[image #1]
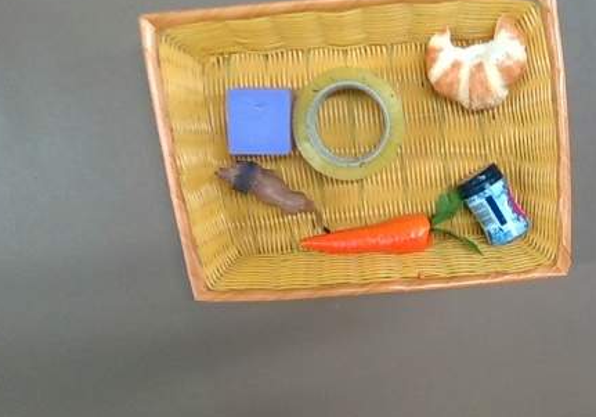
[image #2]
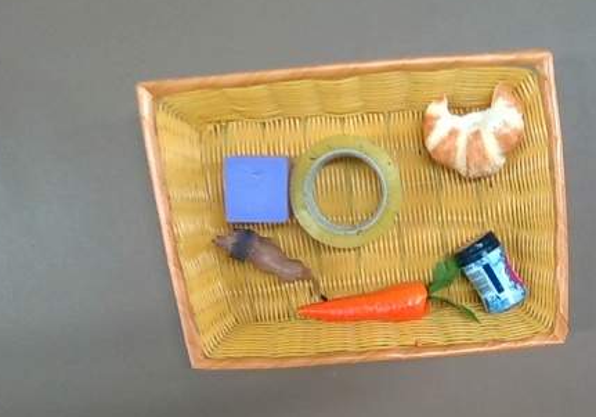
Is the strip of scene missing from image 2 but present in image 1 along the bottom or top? Bottom.
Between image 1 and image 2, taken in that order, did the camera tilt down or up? Up.
